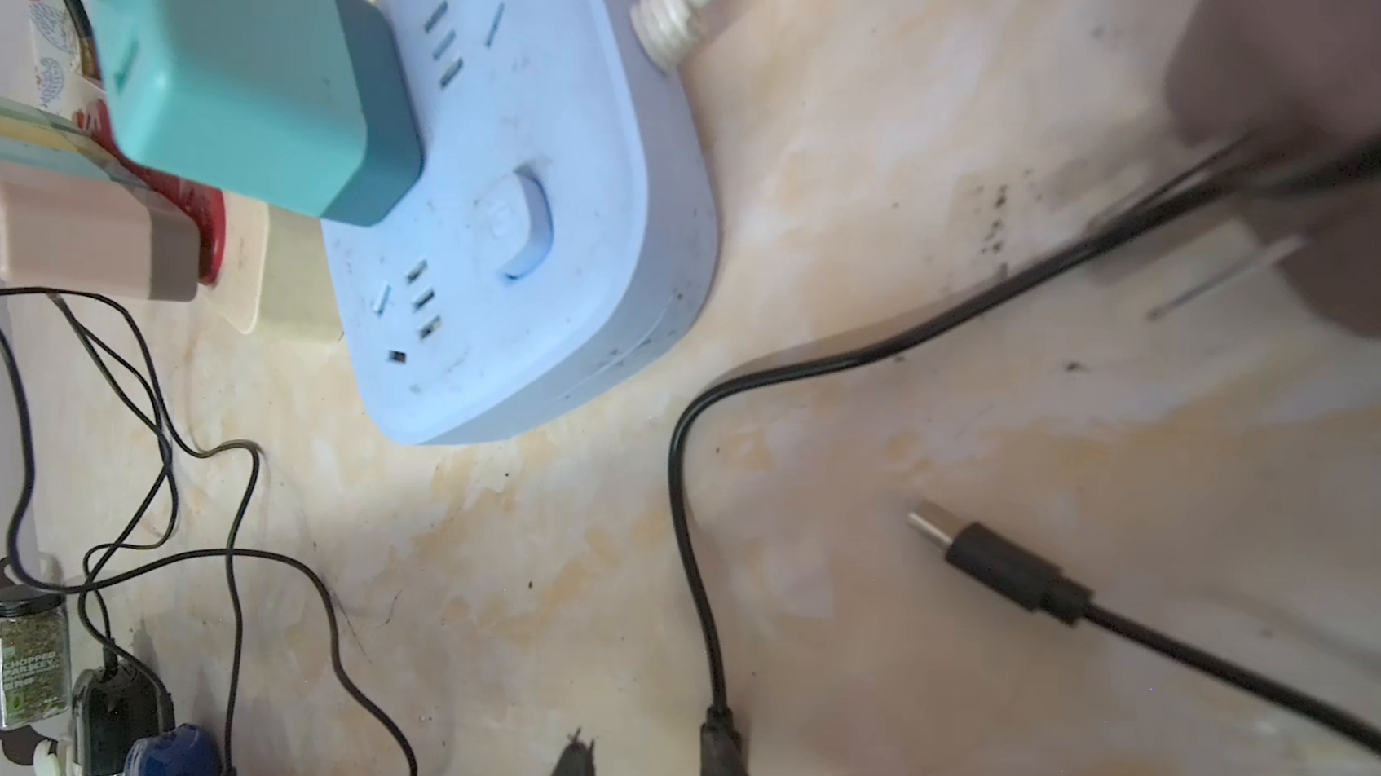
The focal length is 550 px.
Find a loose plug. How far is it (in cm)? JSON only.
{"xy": [993, 571], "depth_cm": 8.5}
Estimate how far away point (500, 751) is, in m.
0.17
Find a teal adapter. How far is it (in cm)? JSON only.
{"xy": [258, 91], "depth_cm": 9.5}
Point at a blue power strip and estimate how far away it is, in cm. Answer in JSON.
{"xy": [528, 244], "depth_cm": 10.1}
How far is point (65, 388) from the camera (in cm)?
44.6
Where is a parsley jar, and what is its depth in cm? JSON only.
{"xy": [28, 659], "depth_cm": 46.8}
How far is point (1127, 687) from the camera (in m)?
0.08
